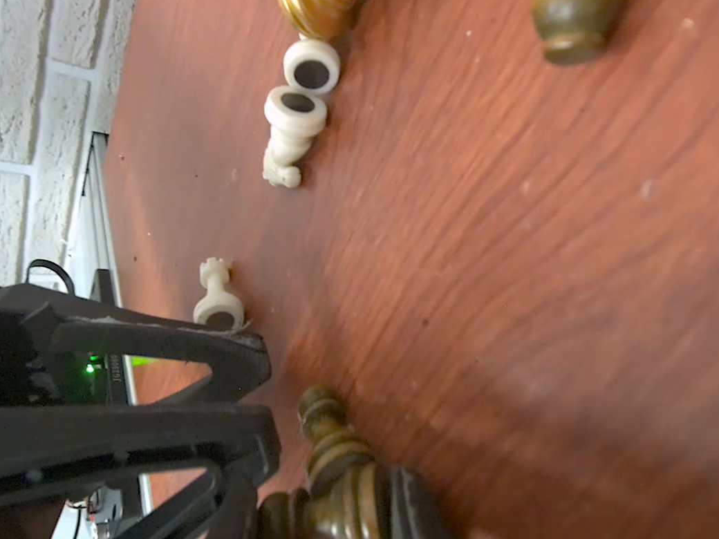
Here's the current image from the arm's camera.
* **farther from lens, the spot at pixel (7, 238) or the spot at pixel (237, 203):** the spot at pixel (7, 238)
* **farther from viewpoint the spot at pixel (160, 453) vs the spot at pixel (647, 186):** the spot at pixel (160, 453)
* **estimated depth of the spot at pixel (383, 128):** 11 cm
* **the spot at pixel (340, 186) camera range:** 12 cm
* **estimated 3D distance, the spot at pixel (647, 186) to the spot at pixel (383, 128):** 6 cm
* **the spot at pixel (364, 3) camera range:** 11 cm
